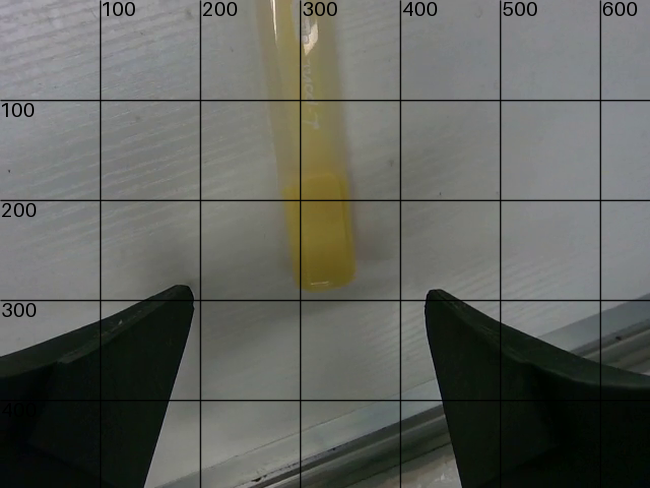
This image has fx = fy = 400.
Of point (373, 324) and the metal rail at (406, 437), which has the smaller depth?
point (373, 324)
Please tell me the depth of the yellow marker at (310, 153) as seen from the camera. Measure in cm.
13.6 cm
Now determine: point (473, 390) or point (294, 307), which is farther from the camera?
point (294, 307)
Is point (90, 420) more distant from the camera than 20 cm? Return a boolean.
false
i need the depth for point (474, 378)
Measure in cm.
10.0 cm
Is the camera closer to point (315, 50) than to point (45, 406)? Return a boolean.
false
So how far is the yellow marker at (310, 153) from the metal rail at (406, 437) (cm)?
16.0 cm
